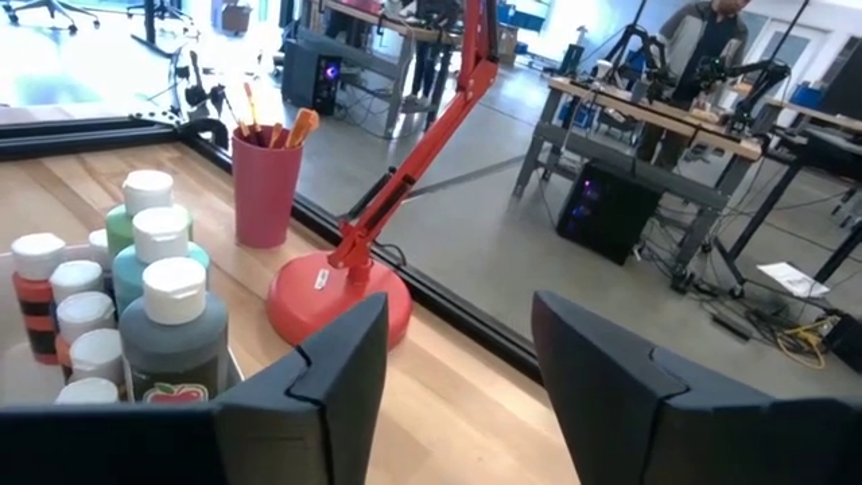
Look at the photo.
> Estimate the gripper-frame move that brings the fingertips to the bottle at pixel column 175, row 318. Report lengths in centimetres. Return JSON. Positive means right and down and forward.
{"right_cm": -13.4, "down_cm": 5.6, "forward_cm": 8.9}
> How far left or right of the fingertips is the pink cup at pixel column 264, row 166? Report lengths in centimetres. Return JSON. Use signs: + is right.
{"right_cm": -18.7}
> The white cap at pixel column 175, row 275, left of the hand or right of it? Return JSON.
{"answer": "left"}
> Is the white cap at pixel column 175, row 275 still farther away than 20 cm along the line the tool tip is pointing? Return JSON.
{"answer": false}
